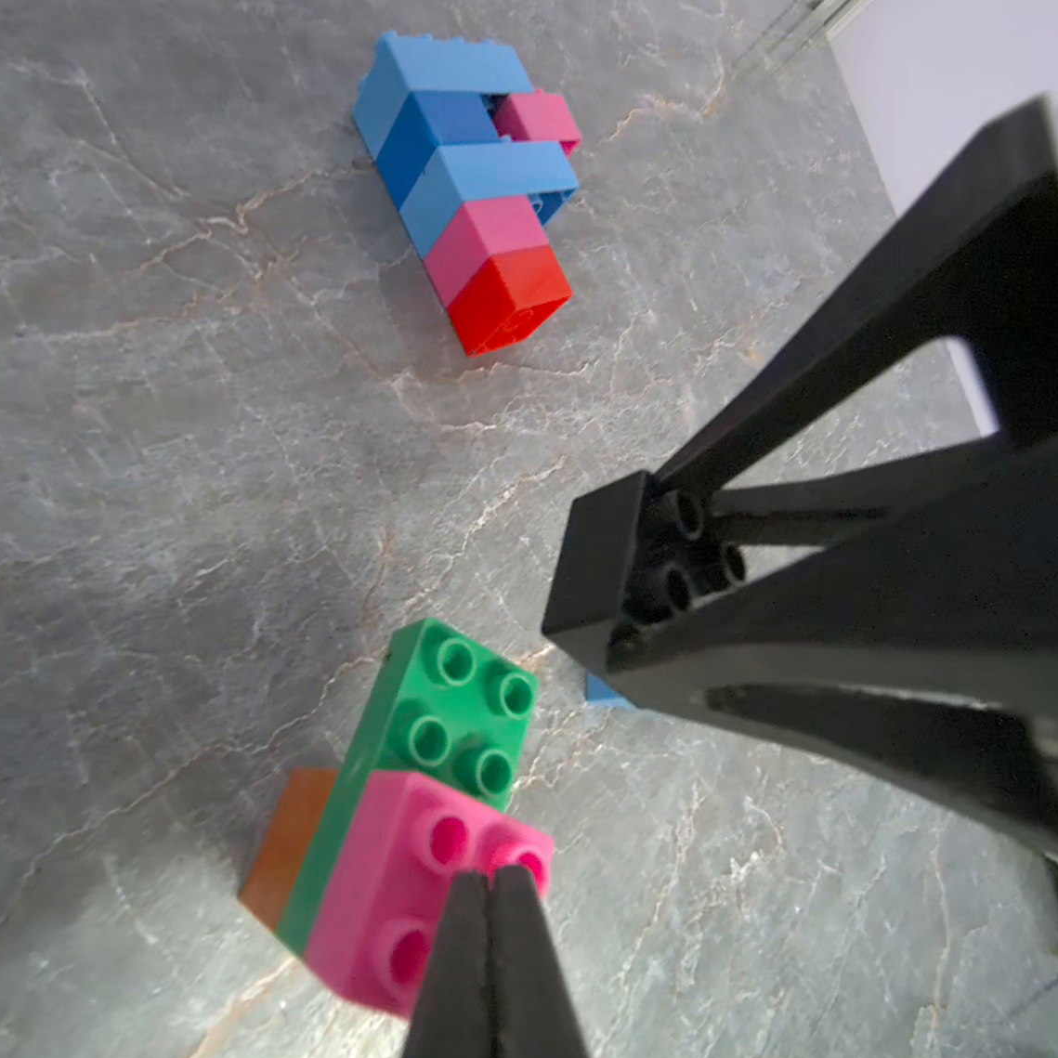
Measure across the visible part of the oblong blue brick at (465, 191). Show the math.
True span ≈ 6.9 cm
Opposite edges: (399, 210), (569, 162)
Span in pixels = √((569 - 399)² + (210 - 162)²) = 177 px
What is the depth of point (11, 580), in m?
0.15
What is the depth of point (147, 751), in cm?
15.2
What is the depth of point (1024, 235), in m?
0.07
